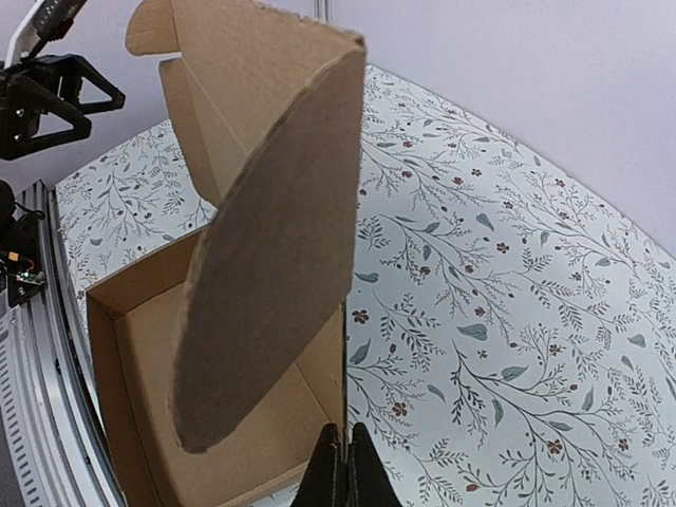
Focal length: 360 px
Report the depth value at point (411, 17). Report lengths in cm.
59 cm

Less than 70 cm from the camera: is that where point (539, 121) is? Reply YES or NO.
YES

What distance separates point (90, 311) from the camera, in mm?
308 mm

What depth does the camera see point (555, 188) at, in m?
0.49 m

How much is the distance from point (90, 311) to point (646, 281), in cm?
69 cm

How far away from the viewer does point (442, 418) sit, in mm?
301 mm

